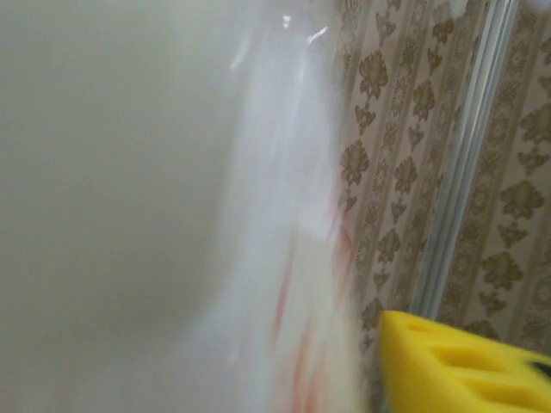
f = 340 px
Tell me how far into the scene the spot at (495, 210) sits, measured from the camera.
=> 24.6 in
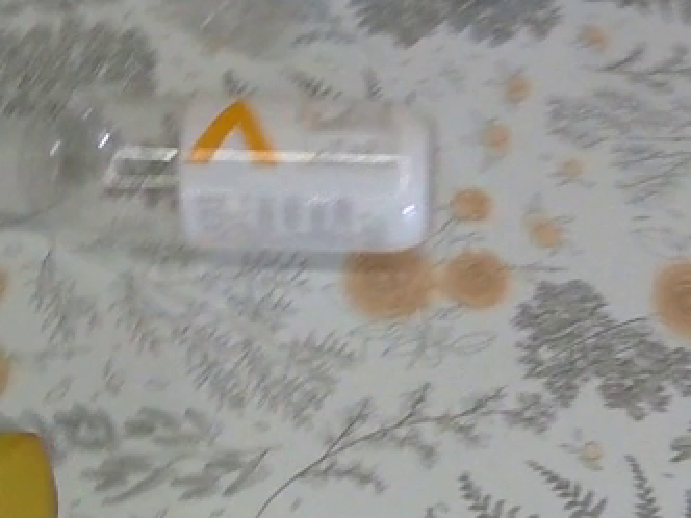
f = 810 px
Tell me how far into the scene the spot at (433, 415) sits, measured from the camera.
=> 13.8 in
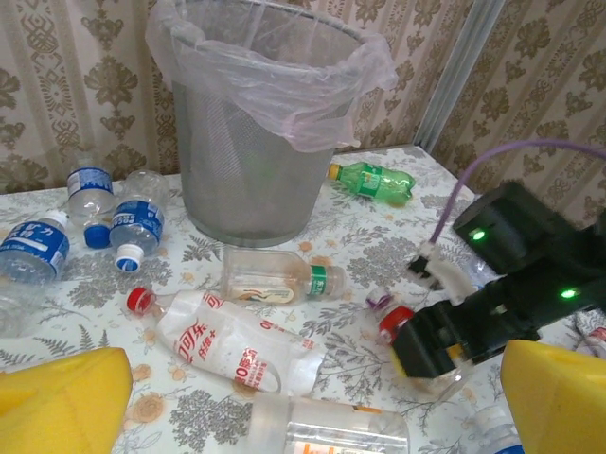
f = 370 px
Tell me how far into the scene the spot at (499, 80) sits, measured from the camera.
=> 30.4 in
